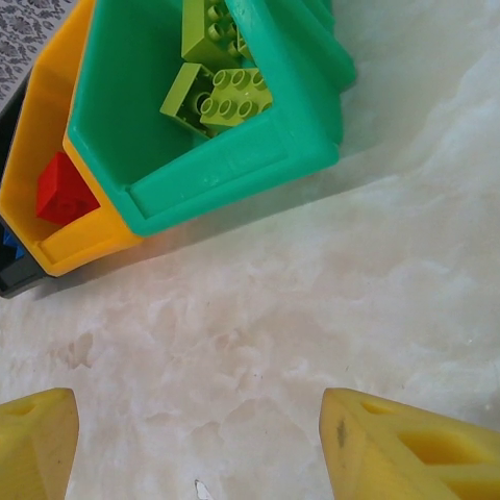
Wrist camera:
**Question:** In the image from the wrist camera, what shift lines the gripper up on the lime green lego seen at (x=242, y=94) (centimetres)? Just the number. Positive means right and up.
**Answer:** (+2.3, +5.5)

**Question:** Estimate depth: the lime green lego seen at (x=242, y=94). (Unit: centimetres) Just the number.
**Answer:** 20.7

